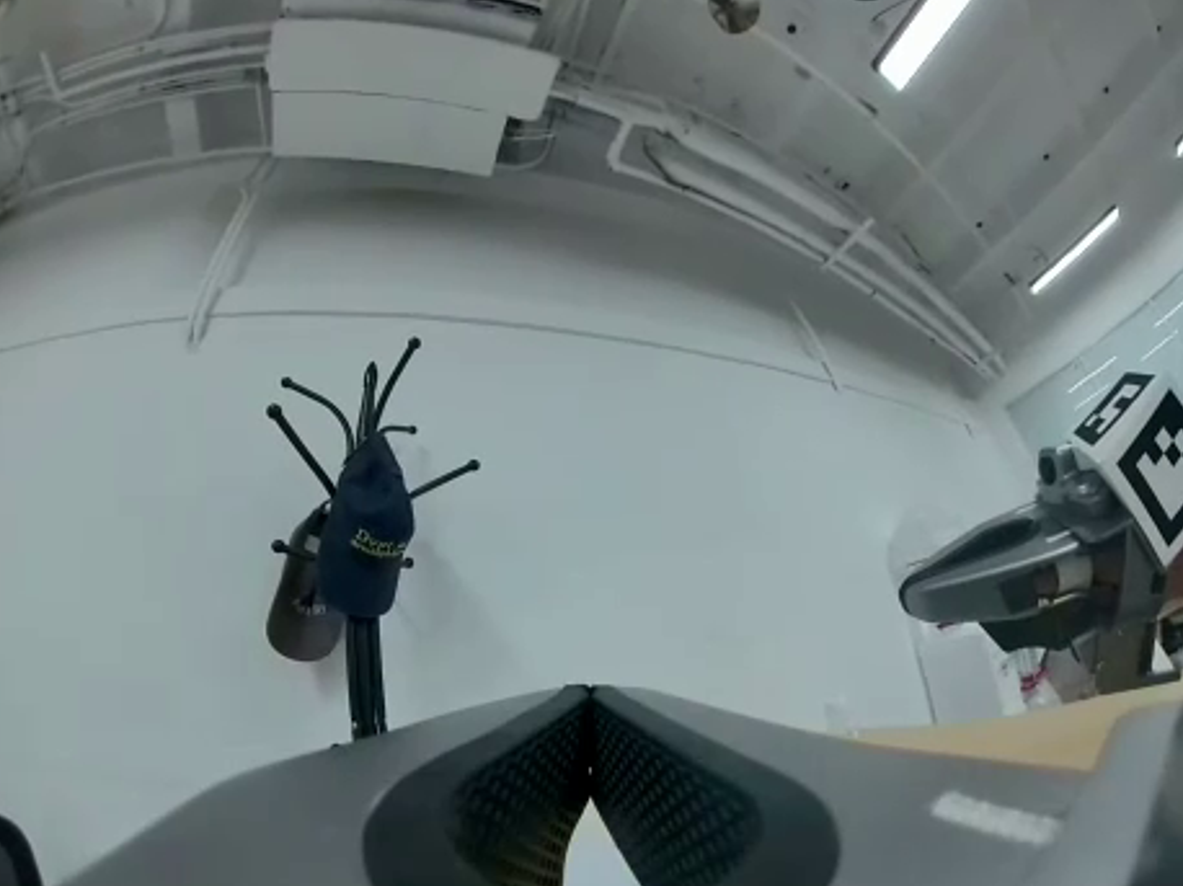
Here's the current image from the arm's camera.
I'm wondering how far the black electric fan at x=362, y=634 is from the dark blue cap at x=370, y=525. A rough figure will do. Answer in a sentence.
The vector from the dark blue cap at x=370, y=525 to the black electric fan at x=362, y=634 has a length of 16 cm.
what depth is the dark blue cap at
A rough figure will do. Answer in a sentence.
Along the camera's viewing axis, the dark blue cap is 47 cm out.
